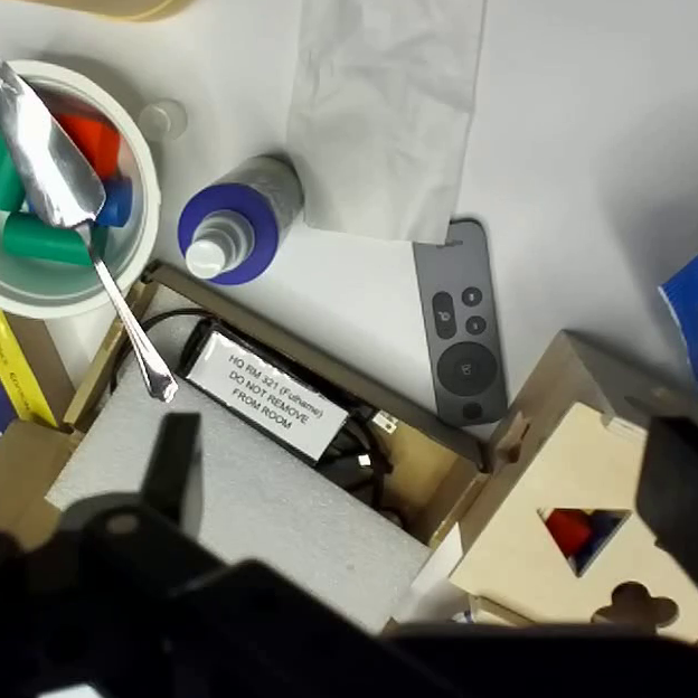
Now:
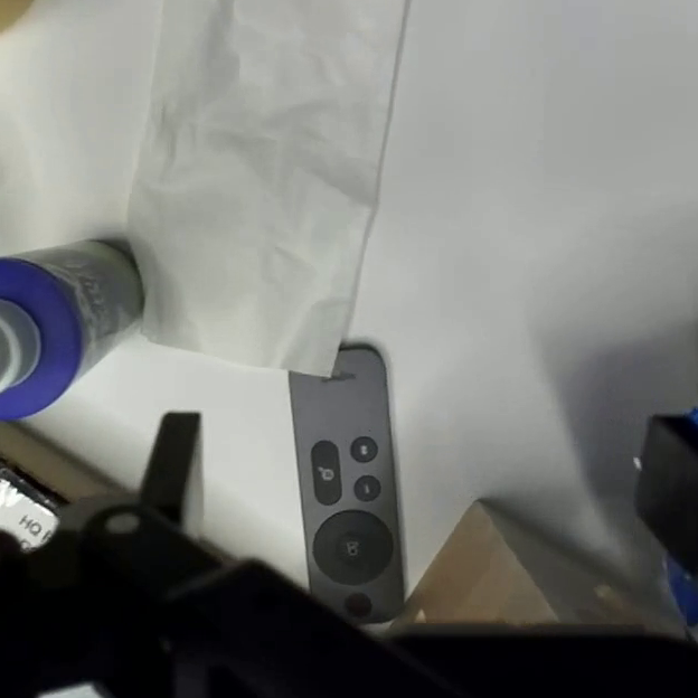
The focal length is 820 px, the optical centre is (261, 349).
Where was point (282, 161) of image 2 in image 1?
[399, 83]
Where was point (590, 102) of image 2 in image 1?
[643, 12]
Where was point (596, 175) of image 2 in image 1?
[650, 70]
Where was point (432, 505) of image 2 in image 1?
[526, 334]
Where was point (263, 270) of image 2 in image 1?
[389, 167]
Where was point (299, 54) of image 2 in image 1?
out of view
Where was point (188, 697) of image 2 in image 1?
on the gripper
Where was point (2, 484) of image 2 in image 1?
[215, 335]
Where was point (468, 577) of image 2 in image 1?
[550, 383]
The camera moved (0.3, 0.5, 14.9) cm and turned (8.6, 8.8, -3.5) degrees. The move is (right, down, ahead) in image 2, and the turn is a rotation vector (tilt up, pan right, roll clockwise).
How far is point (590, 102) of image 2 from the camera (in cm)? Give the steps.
Match in image 1: (643, 12)
Lens distortion: small
With the camera's turn undone = (643, 12) rotated by (-8.6, -8.8, 3.5) degrees = (500, 181)
Shift in x = 500 − 590 = -90 px
Pixels from centre = 500 − 261 = 239 px
Depth = (focal length × move right − pixels from centre × move ahead) ÷ shift = (820 × 0.3 − 239 × 14.9) ÷ (-90) = (246 − 3561.1) ÷ (-90) = -3315.1 ÷ (-90) = 36.8 cm
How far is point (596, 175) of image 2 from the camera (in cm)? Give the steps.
Match in image 1: (650, 70)
Lens distortion: small
With the camera's turn undone = (650, 70) rotated by (-8.6, -8.8, 3.5) degrees = (505, 232)
Shift in x = 505 − 596 = -91 px
Pixels from centre = 505 − 261 = 244 px
Depth = (focal length × move right − pixels from centre × move ahead) ÷ shift = (820 × 0.3 − 244 × 14.9) ÷ (-91) = (246 − 3635.6) ÷ (-91) = -3389.6 ÷ (-91) = 37.2 cm
